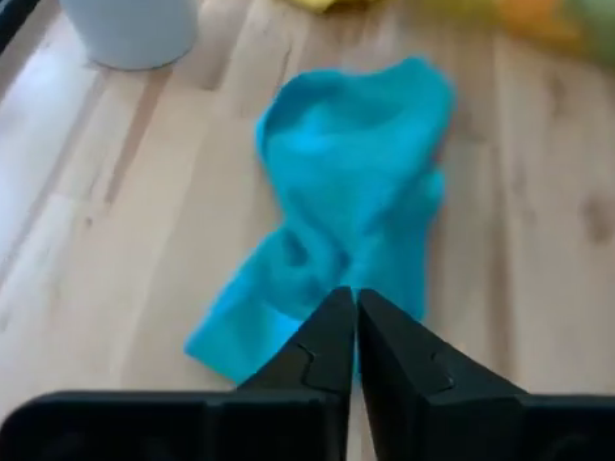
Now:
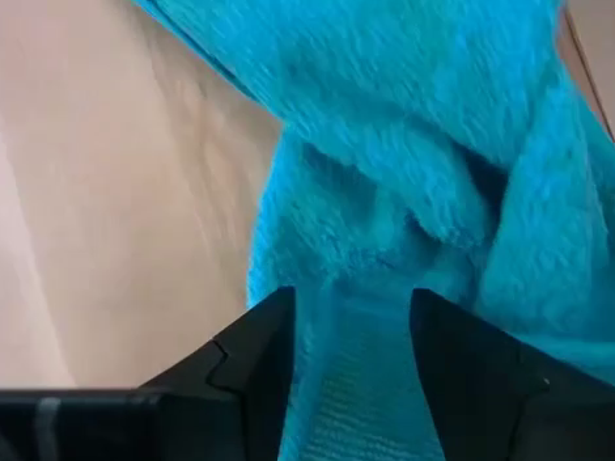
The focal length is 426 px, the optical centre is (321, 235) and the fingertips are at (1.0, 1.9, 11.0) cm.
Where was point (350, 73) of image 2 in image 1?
[312, 207]
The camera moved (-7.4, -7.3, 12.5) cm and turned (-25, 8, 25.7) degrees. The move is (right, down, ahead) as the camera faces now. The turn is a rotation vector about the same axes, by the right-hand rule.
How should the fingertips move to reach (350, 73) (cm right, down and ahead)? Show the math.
Match in image 1: (312, 207)
Lens distortion: small
With the camera's turn undone = (312, 207) rotated by (25, -8, -25.7) degrees = (189, 29)
Disparity in x = 189 - 350 = -161 px
Pixels from centre = 189 - 321 = -132 px
Depth = (focal length * move right - pixels from centre * move ahead) / disparity = (426 * (-7.4) - (-132) * 12.5) / (-161) = (-3152.4 - (-1650)) / (-161) = -1502.4 / (-161) = 9.3 cm
Right of the camera = (x - centre x) * depth / focal length = (350 - 321) * 9.3 / 426 = 0.6 cm
Down from the camera = (y - centre y) * depth / focal length = (73 - 235) * 9.3 / 426 = -3.5 cm
Offset = (right, down, depth) - fingertips = (0.6, -3.5, 9.3) - (1.0, 1.9, 11.0) = (-0.4, -5.4, -1.7) cm
Would the fingertips close on that exact spot? no
